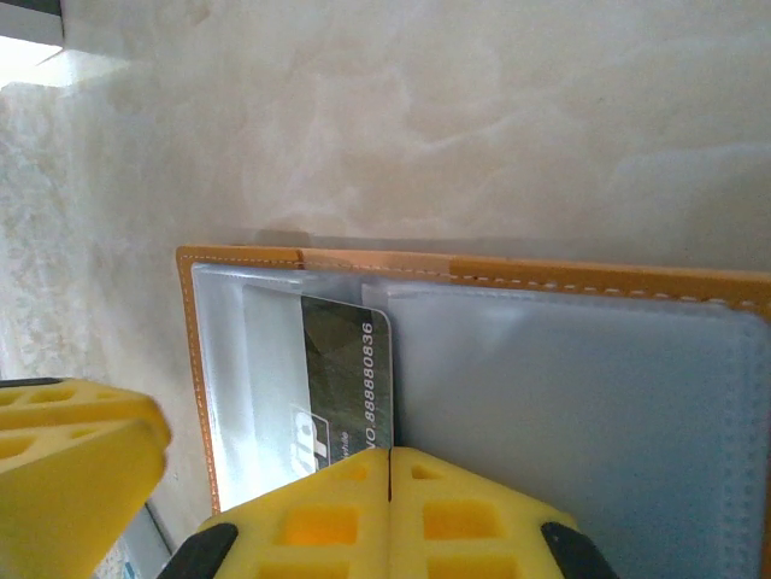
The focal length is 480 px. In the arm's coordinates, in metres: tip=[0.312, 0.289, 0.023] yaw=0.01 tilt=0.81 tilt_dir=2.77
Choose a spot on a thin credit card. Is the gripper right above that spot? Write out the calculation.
Thin credit card: pixel (346, 337)
Going straight down, the gripper lands at: (425, 452)
Error right in the picture ≈ -0.015 m
Error up in the picture ≈ 0.024 m
Picture right, in the arm's axes = (cos(yaw), sin(yaw)) = (cos(0.01), sin(0.01)) = (1.000, 0.010)
Picture up, in the arm's axes = (-sin(yaw), cos(yaw)) = (-0.010, 1.000)
Move = error right × picture right + error up × picture up = -0.015 × (1.000, 0.010) + 0.024 × (-0.010, 1.000) = (-0.015, 0.024) m
New position = tip + move = (0.312, 0.289) + (-0.015, 0.024) = (0.297, 0.313) m
Distance to move = √((-0.015)² + 0.024²) = 0.028 m
Lined up (within 0.02 m)? 0.028 ≥ 0.02, so no
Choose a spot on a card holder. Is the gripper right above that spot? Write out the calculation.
Card holder: pixel (600, 389)
Going straight down, the gripper lands at: (425, 452)
Error right in the picture ≈ 0.035 m
Error up in the picture ≈ 0.025 m
Picture right, in the arm's axes = (cos(yaw), sin(yaw)) = (cos(0.01), sin(0.01)) = (1.000, 0.010)
Picture up, in the arm's axes = (-sin(yaw), cos(yaw)) = (-0.010, 1.000)
Move = error right × picture right + error up × picture up = 0.035 × (1.000, 0.010) + 0.025 × (-0.010, 1.000) = (0.035, 0.025) m
New position = tip + move = (0.312, 0.289) + (0.035, 0.025) = (0.347, 0.314) m
Distance to move = √(0.035² + 0.025²) = 0.043 m
Lined up (within 0.02 m)? 0.043 ≥ 0.02, so no
